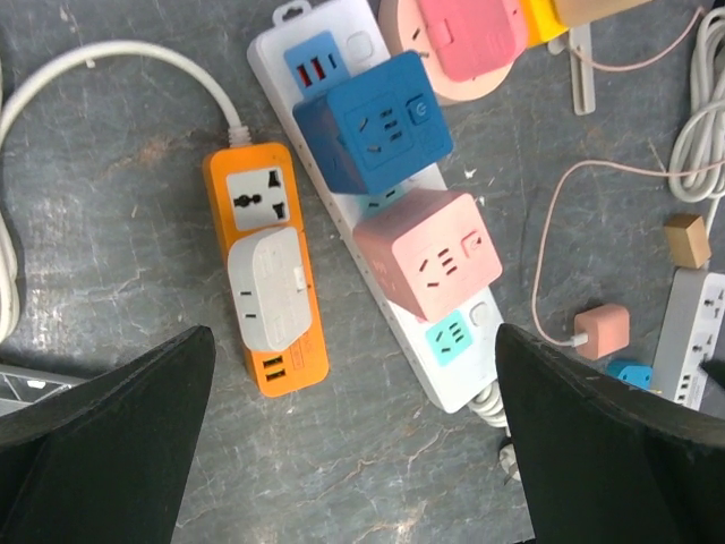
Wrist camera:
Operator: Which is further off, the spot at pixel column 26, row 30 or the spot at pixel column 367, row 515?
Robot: the spot at pixel column 367, row 515
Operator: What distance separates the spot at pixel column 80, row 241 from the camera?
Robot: 28.4 cm
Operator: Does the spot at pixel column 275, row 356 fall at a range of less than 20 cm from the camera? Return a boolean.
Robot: false
